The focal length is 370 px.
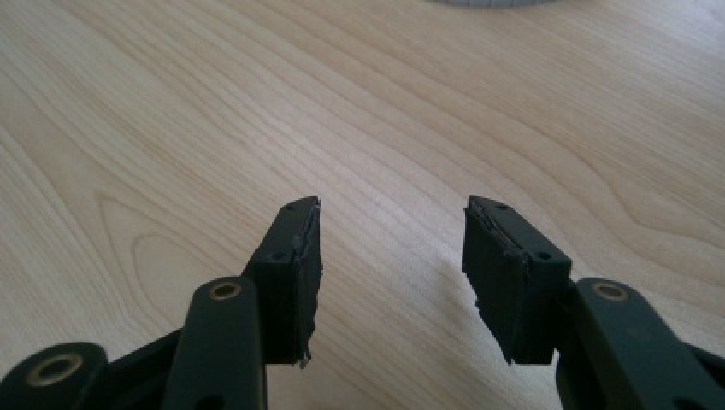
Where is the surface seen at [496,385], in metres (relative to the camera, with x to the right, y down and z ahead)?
(0.043, 0.058, 0.118)

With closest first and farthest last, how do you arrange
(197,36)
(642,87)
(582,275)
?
(582,275) < (642,87) < (197,36)

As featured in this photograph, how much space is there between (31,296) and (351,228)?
0.422 ft

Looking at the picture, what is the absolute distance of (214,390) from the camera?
4.9 centimetres

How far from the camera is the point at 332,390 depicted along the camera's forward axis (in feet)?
0.400

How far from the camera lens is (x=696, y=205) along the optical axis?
0.432 feet

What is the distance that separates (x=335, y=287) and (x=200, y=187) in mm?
72

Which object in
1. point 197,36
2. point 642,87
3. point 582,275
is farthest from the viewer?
point 197,36

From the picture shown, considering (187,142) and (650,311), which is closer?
(650,311)

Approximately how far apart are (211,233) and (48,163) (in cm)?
9.2

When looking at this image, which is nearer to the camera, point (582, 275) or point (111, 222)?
point (582, 275)

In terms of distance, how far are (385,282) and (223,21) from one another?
0.517 feet

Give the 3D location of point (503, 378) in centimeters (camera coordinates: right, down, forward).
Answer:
(4.5, 5.6, 11.8)

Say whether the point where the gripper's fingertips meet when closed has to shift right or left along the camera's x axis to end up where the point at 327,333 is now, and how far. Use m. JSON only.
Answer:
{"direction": "left", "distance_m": 0.021}

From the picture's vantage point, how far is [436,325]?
12.6cm

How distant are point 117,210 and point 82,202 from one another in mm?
18

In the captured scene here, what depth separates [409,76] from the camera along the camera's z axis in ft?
0.544

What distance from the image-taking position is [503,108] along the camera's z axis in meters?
0.155

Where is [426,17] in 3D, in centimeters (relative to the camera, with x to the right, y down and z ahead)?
(3.1, -9.0, 17.8)

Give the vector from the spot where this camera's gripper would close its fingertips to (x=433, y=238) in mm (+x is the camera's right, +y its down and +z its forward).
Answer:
(18, 6, 25)

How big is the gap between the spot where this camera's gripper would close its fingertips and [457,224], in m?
0.037

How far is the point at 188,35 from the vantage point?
0.623ft

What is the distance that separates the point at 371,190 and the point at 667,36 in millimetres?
145

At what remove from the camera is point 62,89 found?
0.185 metres

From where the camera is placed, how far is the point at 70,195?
16.1 centimetres

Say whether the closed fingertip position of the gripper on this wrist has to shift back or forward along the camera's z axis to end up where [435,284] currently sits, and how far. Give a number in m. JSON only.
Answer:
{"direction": "forward", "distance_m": 0.019}

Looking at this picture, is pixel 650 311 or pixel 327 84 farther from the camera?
pixel 327 84
